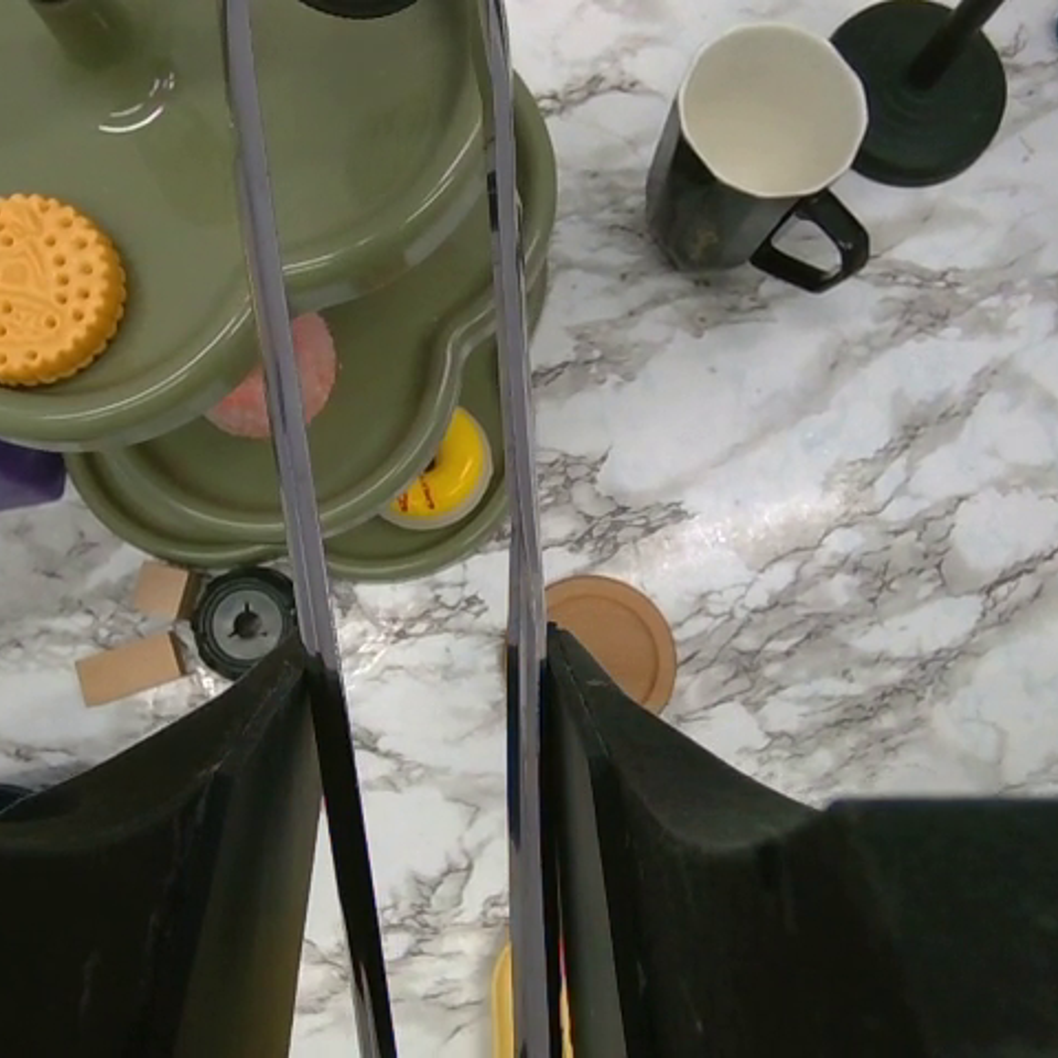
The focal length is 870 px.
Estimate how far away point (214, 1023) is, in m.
0.077
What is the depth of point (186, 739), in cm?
9.4
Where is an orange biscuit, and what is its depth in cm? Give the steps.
Location: (25, 281)
Edges: (24, 195), (24, 384)
Apparent size = 384 - 195 = 189 px
Physical size ≈ 4.7 cm
Distance = focal length · physical size / apparent size = 870 · 4.7 / 189 = 21.6 cm
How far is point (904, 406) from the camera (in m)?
0.477
